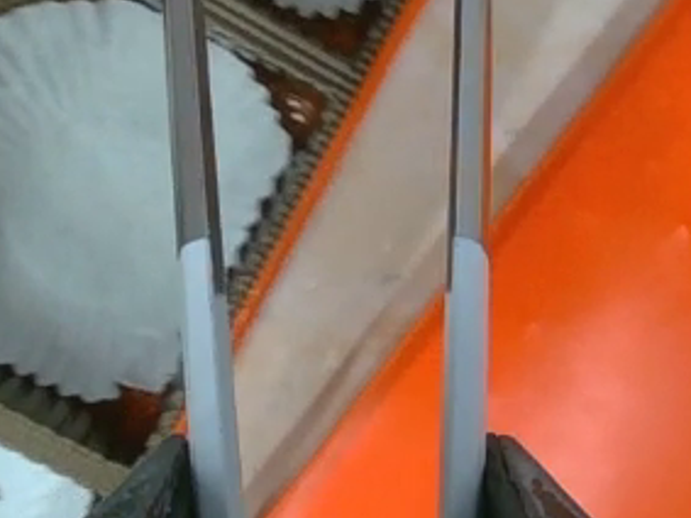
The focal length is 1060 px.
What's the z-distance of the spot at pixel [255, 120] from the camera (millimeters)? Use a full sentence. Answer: The distance between the lens and the spot at pixel [255, 120] is 257 mm.
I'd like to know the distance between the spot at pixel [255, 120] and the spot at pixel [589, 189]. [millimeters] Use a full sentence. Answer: The estimated distance from the spot at pixel [589, 189] to the spot at pixel [255, 120] is 90 mm.
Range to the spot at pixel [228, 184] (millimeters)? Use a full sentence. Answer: The camera's distance to the spot at pixel [228, 184] comes out to 260 mm.
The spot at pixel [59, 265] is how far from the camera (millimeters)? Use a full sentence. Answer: In camera coordinates, the spot at pixel [59, 265] has a depth of 266 mm.
